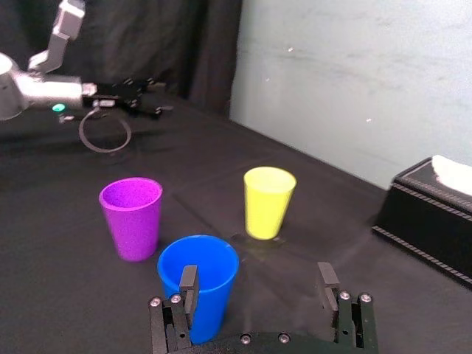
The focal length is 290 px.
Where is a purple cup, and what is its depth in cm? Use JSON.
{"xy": [133, 217], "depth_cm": 29.5}
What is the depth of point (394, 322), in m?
0.298
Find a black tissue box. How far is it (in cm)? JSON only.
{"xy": [431, 214], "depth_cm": 35.3}
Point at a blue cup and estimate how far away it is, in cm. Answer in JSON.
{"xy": [206, 272], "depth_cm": 27.9}
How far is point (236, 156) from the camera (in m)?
0.610
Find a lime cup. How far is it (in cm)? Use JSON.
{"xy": [268, 203], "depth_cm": 35.1}
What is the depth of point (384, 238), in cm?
41.1
